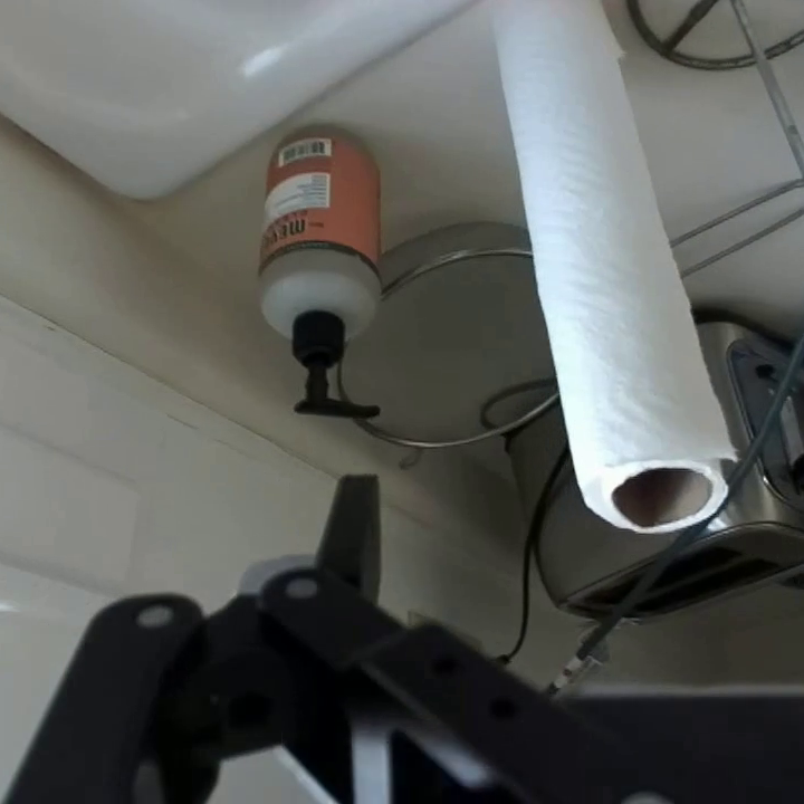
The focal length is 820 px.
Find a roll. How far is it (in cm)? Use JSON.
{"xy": [648, 437], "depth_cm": 26.5}
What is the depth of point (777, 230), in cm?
55.4
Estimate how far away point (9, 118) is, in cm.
45.7
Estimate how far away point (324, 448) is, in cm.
62.5
